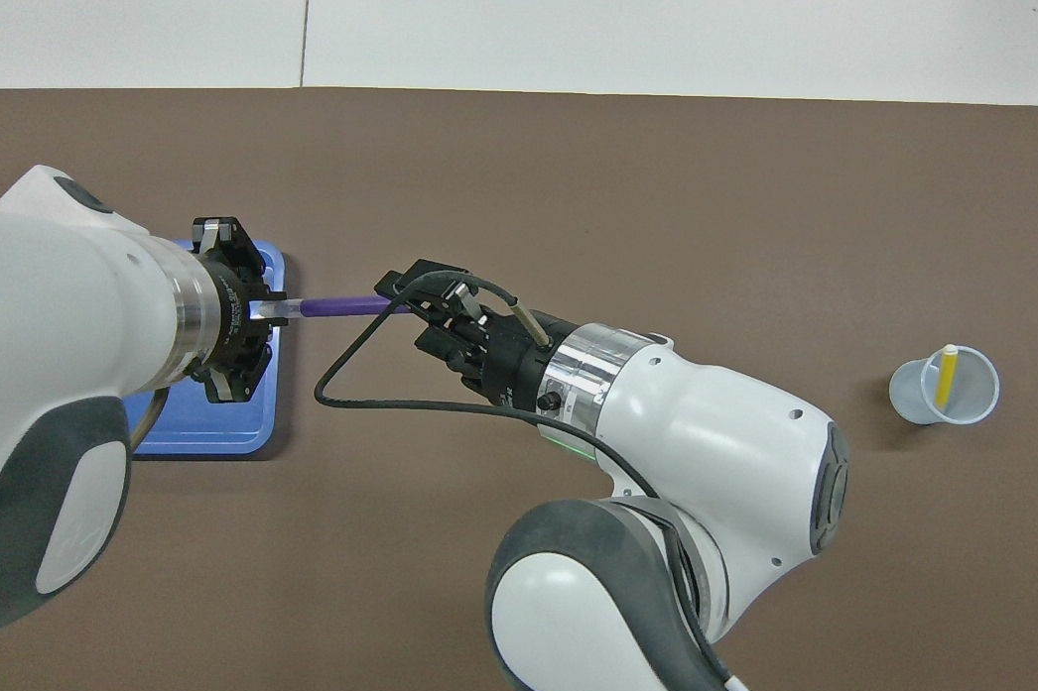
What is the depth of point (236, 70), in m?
0.935
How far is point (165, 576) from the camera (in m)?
0.826
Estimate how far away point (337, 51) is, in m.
0.938
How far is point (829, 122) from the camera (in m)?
0.932
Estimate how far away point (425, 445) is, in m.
0.861
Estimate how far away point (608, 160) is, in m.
0.926
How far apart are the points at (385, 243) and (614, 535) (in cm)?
68.6
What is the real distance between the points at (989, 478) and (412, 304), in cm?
76.0
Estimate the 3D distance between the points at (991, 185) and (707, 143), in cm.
39.2
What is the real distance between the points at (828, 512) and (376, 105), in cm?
82.0
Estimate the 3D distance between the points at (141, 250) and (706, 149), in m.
0.741
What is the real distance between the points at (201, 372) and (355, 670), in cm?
57.9
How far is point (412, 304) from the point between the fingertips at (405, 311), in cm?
6.6
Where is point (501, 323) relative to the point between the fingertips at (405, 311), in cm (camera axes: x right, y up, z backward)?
9.0, -1.4, 9.2
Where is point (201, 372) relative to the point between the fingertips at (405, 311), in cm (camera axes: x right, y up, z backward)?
-6.8, -4.5, 17.4
